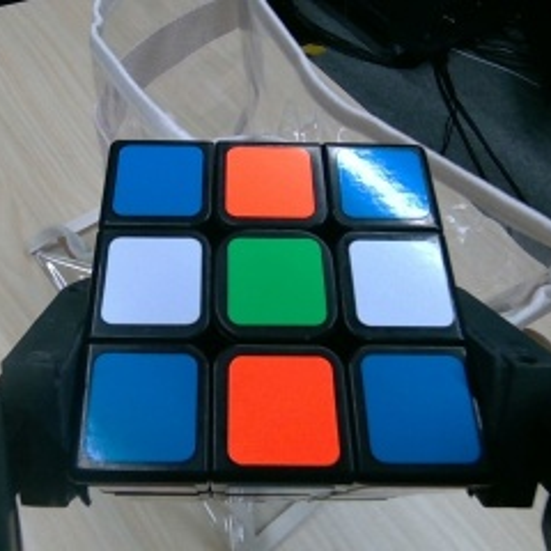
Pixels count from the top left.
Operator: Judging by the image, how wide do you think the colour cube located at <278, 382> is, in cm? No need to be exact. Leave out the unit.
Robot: 6
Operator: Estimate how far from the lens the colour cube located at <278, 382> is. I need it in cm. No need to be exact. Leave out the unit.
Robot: 7
